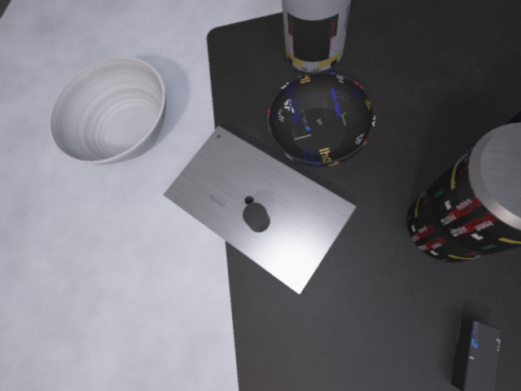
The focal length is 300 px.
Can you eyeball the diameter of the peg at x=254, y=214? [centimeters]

2

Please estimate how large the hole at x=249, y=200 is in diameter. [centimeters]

1

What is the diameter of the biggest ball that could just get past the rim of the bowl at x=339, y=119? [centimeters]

10

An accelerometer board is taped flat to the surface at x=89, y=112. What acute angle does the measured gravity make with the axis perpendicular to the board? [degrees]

58

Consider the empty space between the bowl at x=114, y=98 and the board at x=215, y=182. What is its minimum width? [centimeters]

4

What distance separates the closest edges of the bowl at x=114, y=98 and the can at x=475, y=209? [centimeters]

25

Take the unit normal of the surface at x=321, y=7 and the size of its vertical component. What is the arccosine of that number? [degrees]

90

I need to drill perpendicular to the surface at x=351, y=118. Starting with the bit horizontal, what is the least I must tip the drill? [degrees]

58

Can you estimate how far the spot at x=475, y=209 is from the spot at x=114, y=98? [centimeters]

37

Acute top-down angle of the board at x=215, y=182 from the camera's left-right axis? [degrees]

36

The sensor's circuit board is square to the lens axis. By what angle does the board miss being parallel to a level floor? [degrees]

21

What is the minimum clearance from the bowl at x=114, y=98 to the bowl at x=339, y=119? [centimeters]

10

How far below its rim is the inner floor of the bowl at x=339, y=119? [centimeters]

3

